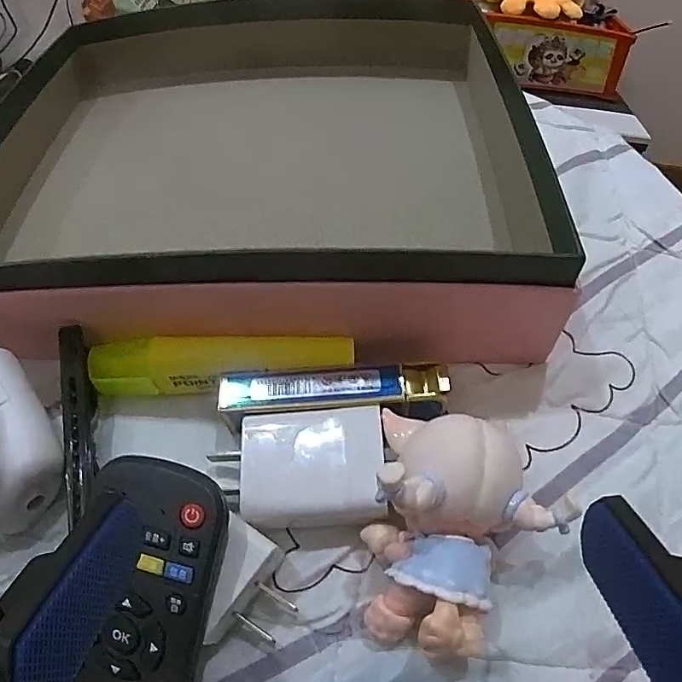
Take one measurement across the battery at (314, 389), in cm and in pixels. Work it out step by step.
True span ≈ 8.0 cm
Endpoints: (217, 404), (444, 371)
Apparent span = sqrt((444 - 217)^2 + (404 - 371)^2) = 229 px
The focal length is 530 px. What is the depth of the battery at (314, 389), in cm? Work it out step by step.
Distance = focal length * true span / apparent span = 530 * 8.0 / 229 = 18.5 cm
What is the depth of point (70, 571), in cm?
7.6
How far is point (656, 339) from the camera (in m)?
0.208
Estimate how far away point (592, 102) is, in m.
0.889
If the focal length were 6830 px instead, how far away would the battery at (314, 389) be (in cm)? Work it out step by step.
Distance = focal length * true span / apparent span = 6830 * 8.0 / 229 = 238.6 cm
